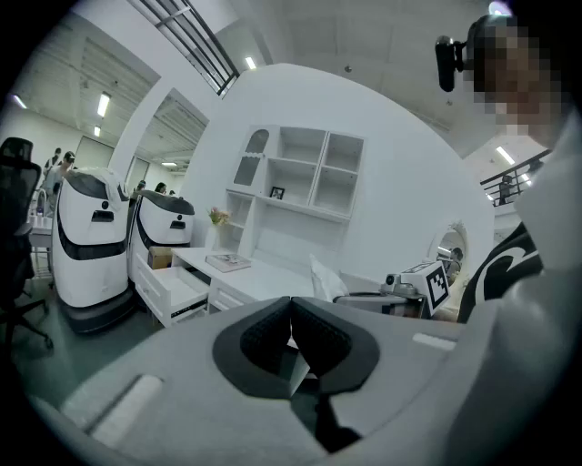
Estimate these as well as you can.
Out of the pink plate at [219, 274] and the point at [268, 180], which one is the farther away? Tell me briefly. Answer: I can't see the pink plate here.
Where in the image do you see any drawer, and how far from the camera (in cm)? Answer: [173, 287], 66.3 cm
